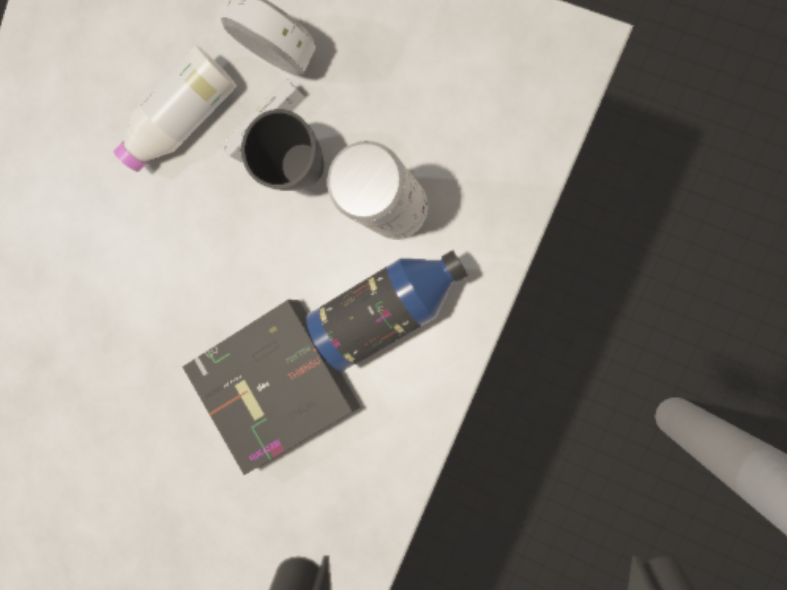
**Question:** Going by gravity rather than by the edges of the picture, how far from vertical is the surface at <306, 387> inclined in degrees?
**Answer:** 90 degrees.

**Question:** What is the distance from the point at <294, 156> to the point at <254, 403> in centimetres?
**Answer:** 26.2 cm.

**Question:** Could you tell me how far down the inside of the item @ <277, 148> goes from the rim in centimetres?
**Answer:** 5.7 cm.

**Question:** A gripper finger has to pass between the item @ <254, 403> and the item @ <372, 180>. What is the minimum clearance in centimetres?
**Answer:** 11.1 cm.

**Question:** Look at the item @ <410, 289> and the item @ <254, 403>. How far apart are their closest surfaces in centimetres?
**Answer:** 1.5 cm.

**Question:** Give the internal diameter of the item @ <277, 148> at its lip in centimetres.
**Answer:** 6.7 cm.

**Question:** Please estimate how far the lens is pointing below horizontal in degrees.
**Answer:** 77 degrees.

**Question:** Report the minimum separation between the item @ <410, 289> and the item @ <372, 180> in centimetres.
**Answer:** 2.3 cm.

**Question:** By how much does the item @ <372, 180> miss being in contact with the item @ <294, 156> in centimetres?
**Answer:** 4.2 cm.

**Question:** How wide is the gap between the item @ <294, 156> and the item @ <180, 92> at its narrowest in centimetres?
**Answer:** 7.0 cm.

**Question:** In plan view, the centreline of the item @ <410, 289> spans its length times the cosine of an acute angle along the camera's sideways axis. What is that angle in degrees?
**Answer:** 30 degrees.

